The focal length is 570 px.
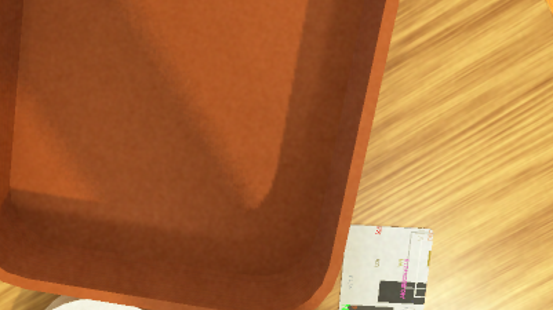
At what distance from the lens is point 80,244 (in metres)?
0.352

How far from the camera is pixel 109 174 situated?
13.59 inches

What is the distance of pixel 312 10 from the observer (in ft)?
1.096

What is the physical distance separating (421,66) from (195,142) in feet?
0.461

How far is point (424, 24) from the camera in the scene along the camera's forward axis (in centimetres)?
34.2

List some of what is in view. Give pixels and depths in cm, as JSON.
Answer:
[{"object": "card", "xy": [384, 288], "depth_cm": 37.0}, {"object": "bin", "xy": [173, 110], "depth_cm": 34.0}]

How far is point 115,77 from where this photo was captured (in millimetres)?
335

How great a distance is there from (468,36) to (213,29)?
147 mm

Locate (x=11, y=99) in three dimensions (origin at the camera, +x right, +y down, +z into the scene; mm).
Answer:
(-156, -33, 327)

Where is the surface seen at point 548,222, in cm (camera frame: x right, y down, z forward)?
(16.7, 4.2, 36.8)

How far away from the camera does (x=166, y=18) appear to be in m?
0.330

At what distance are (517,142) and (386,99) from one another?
0.083 meters

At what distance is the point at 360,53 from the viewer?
0.319 m

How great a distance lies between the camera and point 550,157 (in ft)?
1.183
